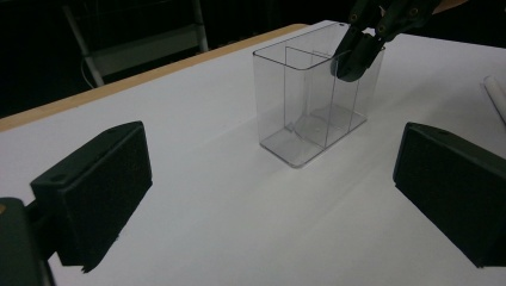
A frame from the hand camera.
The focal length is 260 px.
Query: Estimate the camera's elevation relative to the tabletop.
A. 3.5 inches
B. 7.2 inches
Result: B.
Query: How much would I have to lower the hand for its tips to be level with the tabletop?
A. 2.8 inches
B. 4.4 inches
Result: B.
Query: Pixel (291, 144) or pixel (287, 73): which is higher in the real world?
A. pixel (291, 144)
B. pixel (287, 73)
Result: B.
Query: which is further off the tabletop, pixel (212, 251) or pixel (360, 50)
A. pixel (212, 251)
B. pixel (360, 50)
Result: B.
